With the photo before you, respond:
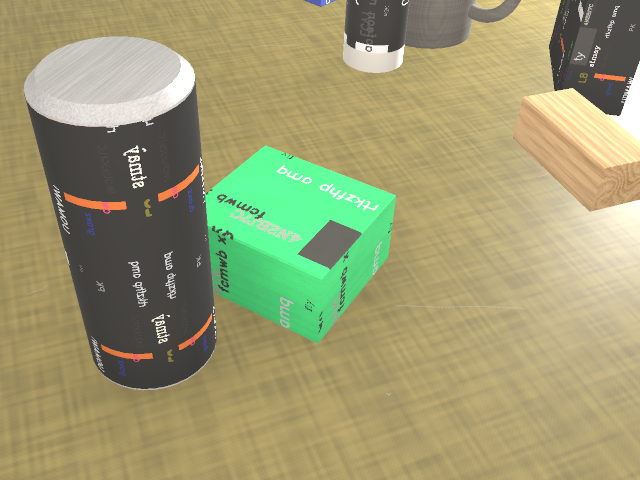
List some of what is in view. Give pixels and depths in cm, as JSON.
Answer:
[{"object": "can", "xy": [129, 203], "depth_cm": 23.2}, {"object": "block", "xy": [580, 148], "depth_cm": 39.7}]

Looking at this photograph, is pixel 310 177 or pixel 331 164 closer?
pixel 310 177

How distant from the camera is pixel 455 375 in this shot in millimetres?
311

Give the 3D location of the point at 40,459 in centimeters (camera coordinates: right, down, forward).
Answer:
(-10.5, 8.3, 27.4)

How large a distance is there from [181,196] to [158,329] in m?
0.058

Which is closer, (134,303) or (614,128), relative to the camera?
(134,303)

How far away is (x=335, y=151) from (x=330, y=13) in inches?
7.79

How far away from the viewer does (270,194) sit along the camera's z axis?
335 mm

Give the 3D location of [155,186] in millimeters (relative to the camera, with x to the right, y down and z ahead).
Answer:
(-53, -17, 233)

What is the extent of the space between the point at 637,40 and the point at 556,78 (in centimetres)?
6.5

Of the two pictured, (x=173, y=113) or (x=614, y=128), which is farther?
(x=614, y=128)

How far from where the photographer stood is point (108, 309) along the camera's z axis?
0.265 m

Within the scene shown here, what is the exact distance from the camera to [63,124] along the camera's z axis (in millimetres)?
214

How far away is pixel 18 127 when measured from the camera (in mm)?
444

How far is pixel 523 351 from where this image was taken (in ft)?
1.059

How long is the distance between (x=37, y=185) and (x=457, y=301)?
0.774ft

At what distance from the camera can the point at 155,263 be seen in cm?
25.2

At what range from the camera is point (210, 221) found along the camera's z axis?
319mm
